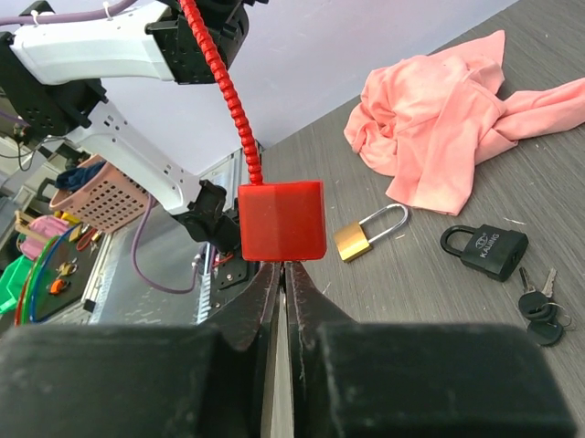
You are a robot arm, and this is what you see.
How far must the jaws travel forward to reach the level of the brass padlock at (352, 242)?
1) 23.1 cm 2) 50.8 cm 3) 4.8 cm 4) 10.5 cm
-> 1) 23.1 cm
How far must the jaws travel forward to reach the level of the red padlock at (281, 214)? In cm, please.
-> 0.9 cm
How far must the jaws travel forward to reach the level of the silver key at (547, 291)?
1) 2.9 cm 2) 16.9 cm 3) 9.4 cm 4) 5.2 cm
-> 3) 9.4 cm
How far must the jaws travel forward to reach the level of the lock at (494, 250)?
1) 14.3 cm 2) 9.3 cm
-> 1) 14.3 cm
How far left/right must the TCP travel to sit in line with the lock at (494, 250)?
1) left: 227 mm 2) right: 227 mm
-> 2) right: 227 mm
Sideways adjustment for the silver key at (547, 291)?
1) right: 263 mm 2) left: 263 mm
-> 1) right: 263 mm
